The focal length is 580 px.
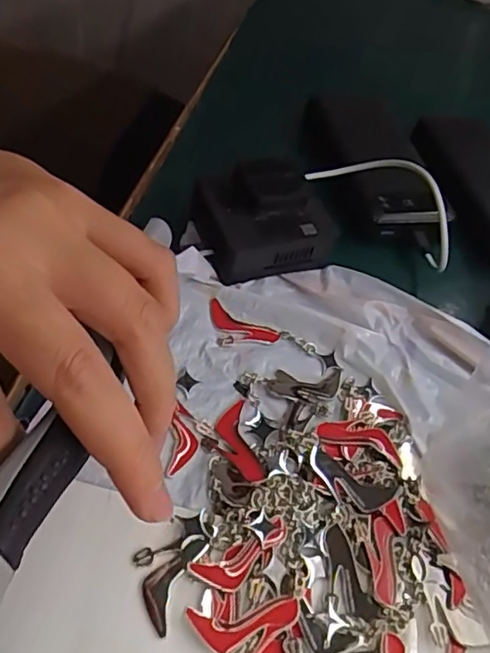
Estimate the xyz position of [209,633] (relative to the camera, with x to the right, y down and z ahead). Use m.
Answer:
(-0.014, 0.123, 0.239)

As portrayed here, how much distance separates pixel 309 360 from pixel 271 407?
40 millimetres

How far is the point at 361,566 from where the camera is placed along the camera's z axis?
269 mm

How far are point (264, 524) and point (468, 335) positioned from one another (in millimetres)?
171

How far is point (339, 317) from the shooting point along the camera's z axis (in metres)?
0.34

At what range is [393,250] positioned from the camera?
1.312 feet

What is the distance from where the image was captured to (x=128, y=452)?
0.510 feet

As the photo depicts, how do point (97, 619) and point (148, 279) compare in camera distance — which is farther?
point (97, 619)

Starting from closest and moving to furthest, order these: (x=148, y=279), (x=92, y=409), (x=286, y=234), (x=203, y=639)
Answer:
(x=92, y=409) → (x=148, y=279) → (x=203, y=639) → (x=286, y=234)

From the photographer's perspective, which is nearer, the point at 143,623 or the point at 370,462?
the point at 143,623

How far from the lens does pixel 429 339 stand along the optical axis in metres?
0.36

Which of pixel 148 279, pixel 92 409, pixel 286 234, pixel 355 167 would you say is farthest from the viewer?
pixel 355 167

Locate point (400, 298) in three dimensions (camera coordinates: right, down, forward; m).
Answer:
(0.099, -0.018, 0.364)

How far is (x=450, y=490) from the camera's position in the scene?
29.8 cm

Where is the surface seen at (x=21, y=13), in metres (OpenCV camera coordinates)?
(-0.382, -0.534, 0.949)

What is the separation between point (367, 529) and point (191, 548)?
84 mm

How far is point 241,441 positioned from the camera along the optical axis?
0.977 ft

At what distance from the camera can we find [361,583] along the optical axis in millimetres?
266

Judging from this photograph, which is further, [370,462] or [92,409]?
[370,462]

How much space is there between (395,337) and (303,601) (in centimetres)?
16.1

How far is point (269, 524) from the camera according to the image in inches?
10.50

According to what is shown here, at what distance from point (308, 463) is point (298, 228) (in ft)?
0.48

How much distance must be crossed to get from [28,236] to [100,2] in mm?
925
